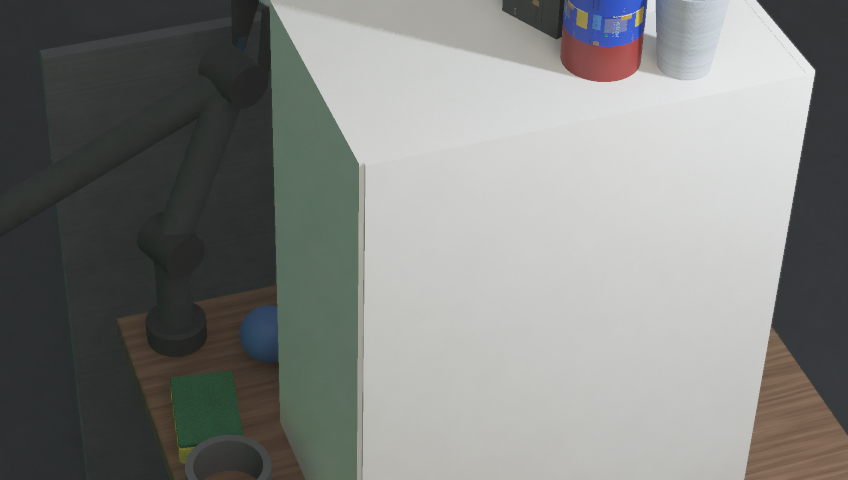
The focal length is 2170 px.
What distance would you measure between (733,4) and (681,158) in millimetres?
181

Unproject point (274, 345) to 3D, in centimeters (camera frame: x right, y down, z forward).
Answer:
(-17.3, 12.2, 250.7)

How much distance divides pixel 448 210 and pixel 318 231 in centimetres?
18.1

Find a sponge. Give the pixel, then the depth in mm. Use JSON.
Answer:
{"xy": [204, 409], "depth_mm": 2442}

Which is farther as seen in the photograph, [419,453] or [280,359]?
[280,359]

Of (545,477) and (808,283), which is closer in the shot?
(545,477)

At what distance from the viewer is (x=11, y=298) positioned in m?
3.556

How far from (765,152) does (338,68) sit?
1.367ft

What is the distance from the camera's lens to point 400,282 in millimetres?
2011

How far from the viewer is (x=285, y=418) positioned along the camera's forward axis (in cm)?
244.1

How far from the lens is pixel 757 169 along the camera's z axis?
2083mm

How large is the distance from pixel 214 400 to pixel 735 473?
58.8 cm

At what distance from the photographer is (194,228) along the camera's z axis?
246.3 centimetres

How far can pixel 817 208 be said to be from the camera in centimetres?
378.7

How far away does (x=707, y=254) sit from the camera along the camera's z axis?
2.134 m

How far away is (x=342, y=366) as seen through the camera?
2125 mm

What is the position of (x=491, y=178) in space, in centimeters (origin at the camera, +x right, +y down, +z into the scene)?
(6.1, -5.6, 196.9)

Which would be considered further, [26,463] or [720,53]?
[26,463]
